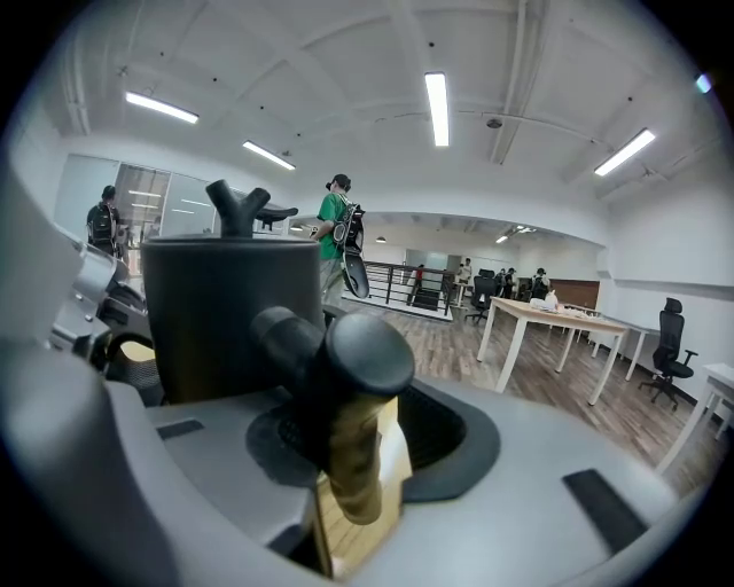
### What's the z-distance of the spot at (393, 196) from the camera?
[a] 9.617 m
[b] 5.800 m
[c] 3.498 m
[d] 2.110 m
c

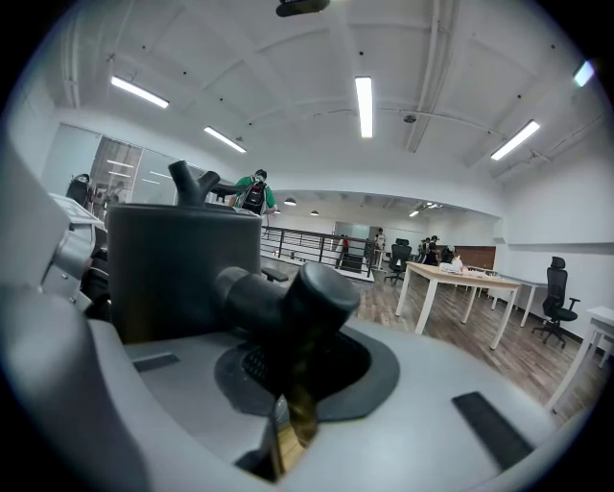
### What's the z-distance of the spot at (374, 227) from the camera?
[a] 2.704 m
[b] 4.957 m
b

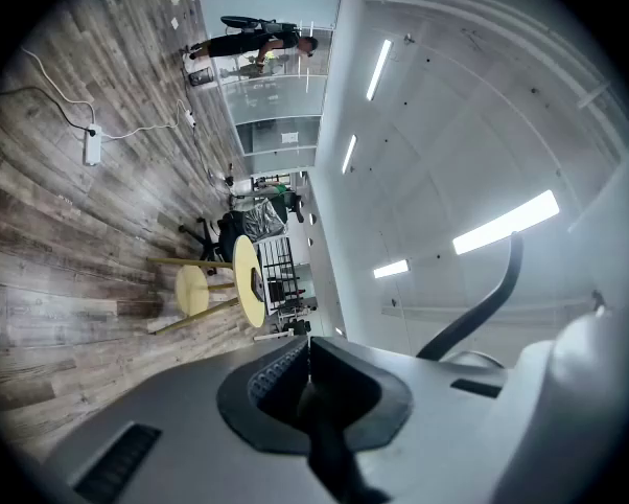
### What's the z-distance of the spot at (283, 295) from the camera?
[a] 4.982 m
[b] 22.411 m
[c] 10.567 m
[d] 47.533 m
a

